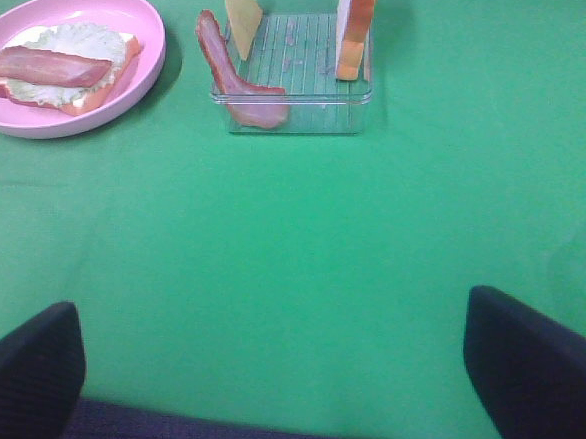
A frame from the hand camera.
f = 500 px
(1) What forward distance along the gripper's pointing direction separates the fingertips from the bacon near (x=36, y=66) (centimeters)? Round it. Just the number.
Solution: 40
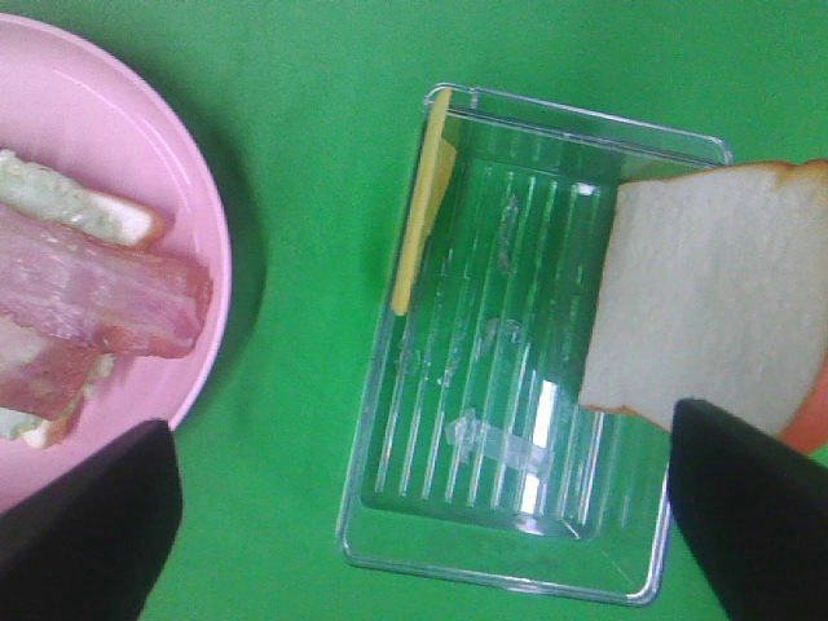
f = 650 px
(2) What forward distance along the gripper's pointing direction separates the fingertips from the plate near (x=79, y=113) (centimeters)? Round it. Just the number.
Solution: 20
